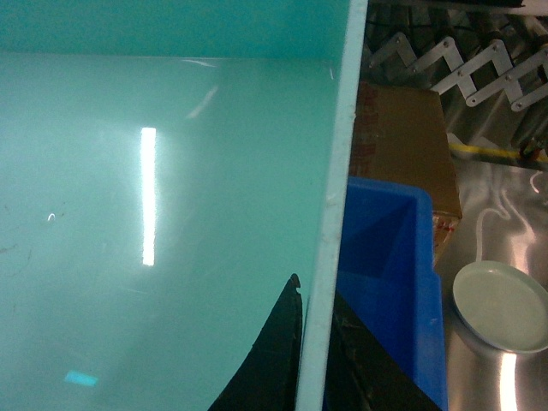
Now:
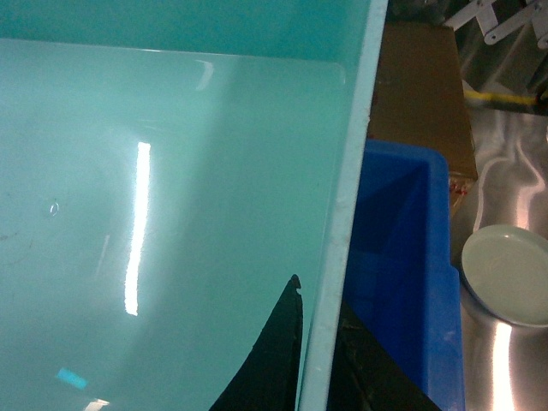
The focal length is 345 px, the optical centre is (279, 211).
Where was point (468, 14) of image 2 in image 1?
[451, 82]
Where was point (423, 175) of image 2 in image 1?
[410, 209]
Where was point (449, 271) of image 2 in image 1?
[430, 278]
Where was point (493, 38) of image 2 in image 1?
[473, 102]
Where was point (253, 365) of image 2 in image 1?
on the gripper
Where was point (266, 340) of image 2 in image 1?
on the gripper
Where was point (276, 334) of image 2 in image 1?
on the gripper
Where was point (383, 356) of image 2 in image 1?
on the gripper
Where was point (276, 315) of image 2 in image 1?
on the gripper
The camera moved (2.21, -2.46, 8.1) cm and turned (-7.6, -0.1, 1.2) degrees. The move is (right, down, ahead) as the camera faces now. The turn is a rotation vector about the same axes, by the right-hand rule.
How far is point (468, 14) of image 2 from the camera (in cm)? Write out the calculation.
In image 1: (451, 82)
Lens distortion: small
Without the rotation = (451, 82) rotated by (7.6, 0.1, -1.2) degrees = (459, 23)
Disparity in x = 459 - 468 = -9 px, too small to triangulate
Depth by eye ~ 81.4 cm
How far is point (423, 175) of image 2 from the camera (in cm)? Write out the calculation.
In image 1: (410, 209)
Lens distortion: small
Without the rotation = (410, 209) rotated by (7.6, 0.1, -1.2) degrees = (411, 160)
Disparity in y = 160 - 175 = -15 px
Pixels from centre = 160 - 211 = -51 px
Depth = (focal length * move down - pixels from centre * move ahead) / disparity = (345 * (-2.46) - (-51) * 8.1) / (-15) = (-848.7 - (-413.1)) / (-15) = -435.6 / (-15) = 29.0 cm
